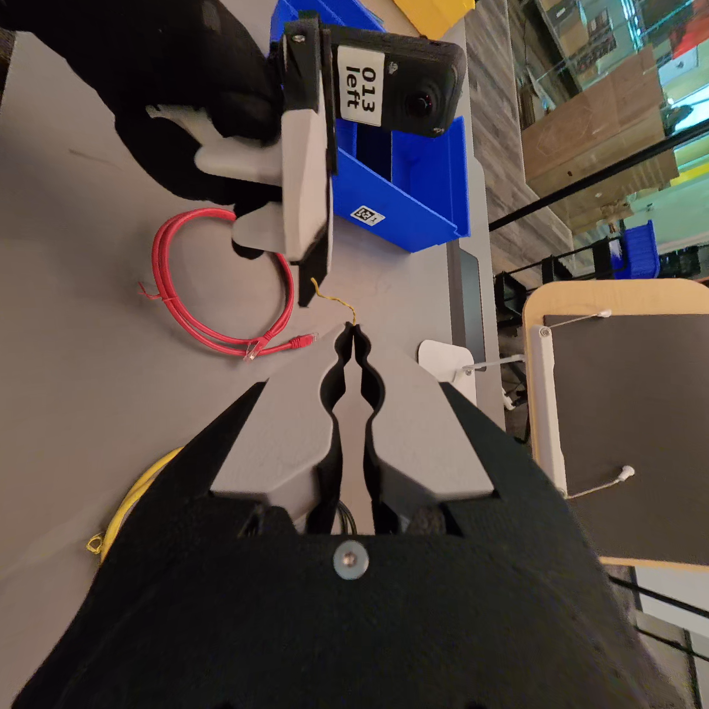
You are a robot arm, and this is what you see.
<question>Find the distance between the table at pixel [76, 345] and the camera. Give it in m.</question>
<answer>roughly 0.232 metres</answer>
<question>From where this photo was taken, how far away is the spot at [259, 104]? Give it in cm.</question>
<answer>roughly 13.5 centimetres</answer>
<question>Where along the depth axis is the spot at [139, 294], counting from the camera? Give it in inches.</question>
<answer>roughly 10.3 inches</answer>
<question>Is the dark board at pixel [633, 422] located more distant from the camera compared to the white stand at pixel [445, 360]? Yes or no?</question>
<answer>no</answer>
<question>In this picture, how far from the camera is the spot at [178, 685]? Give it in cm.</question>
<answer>roughly 3.8 centimetres</answer>
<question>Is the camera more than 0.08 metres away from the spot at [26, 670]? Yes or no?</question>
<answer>yes</answer>
